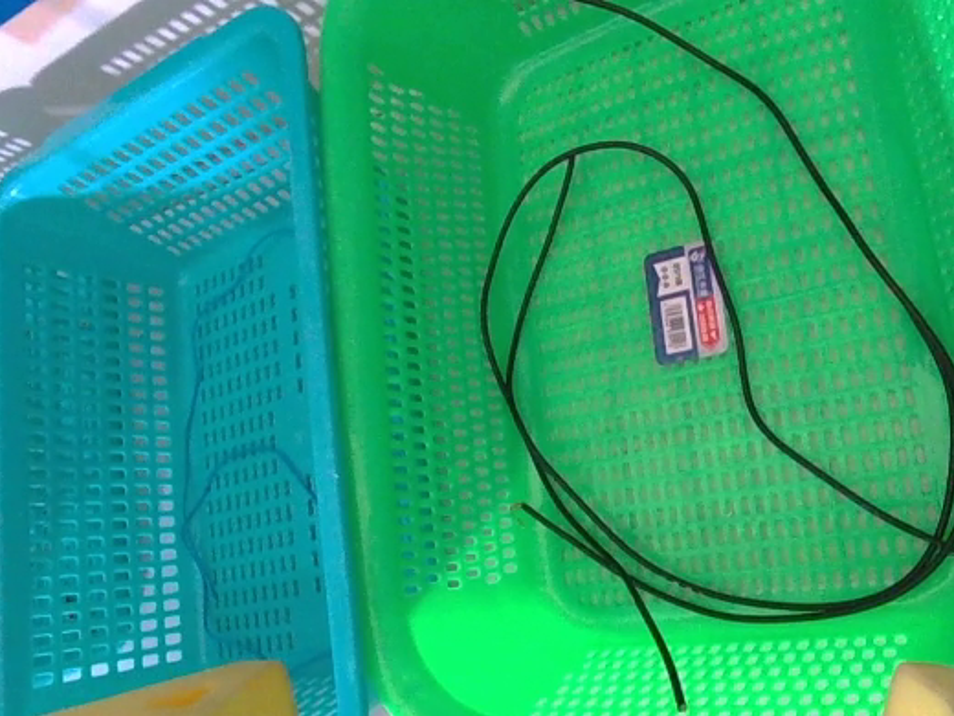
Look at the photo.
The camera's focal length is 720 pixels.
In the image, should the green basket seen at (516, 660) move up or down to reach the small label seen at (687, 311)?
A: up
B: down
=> A: up
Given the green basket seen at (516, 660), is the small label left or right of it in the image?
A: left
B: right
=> B: right
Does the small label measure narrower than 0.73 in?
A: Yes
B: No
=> B: No
